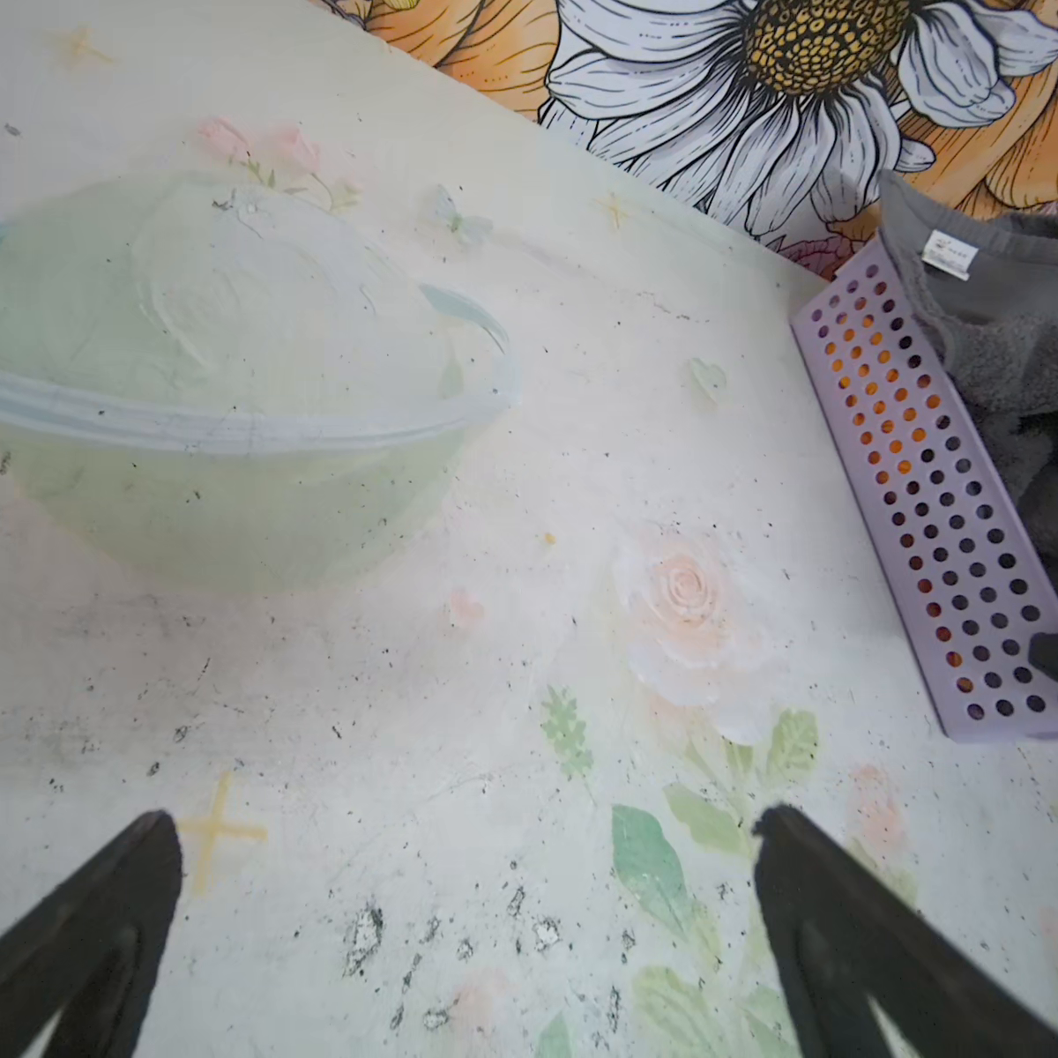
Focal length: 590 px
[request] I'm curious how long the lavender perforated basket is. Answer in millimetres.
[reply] roughly 320 millimeters
